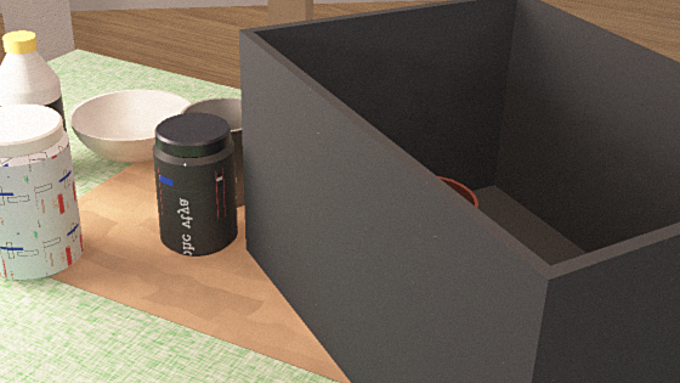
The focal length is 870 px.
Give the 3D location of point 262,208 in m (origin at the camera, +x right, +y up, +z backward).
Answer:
(-0.068, -0.015, -0.776)

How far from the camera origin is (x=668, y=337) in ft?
1.682

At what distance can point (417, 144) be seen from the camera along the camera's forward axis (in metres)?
0.874

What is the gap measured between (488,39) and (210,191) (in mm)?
311

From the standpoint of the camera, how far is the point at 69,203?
0.783 meters

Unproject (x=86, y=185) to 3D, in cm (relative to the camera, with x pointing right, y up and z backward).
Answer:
(-26.9, 0.7, -94.4)

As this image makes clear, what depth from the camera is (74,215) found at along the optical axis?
79.5 cm

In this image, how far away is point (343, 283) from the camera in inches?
25.83

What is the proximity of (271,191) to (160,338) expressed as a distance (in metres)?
0.151

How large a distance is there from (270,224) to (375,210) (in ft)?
0.675

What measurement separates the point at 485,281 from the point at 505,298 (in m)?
0.019

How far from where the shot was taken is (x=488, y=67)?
873mm

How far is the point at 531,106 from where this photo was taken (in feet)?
2.849

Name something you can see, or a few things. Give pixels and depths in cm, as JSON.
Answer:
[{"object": "bowl", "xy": [124, 122], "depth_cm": 104.4}]

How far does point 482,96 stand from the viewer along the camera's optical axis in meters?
0.888
